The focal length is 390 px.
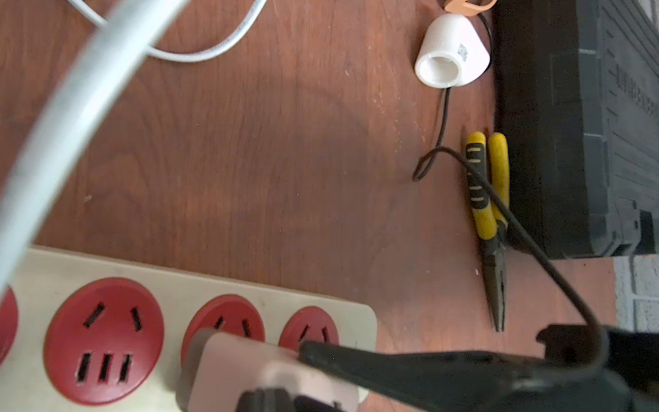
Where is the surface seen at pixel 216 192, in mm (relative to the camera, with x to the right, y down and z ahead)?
(-52, -6, 170)

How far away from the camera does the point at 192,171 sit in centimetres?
16.0

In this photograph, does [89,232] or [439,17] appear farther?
[439,17]

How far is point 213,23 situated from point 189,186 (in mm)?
71

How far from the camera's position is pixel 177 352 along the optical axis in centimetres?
13.0

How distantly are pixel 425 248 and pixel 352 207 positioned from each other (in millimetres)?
83

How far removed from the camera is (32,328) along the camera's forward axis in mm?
98

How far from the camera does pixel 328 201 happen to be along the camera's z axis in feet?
0.73

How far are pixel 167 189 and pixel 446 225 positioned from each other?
22.3 centimetres

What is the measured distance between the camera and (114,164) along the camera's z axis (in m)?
0.14

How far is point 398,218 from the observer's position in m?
0.27

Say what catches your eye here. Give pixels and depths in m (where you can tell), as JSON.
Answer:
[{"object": "white cable", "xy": [81, 65]}, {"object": "pale pink USB adapter", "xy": [237, 365], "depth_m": 0.110}, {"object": "black cord", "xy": [561, 287]}]

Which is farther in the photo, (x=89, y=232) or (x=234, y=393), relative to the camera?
(x=89, y=232)

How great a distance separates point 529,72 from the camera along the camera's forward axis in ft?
1.18

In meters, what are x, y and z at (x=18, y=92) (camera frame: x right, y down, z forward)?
(-0.104, -0.036, 0.113)

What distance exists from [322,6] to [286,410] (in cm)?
20.1

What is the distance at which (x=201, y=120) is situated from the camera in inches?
6.44

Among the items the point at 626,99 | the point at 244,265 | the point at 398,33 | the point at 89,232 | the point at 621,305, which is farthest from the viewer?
the point at 621,305
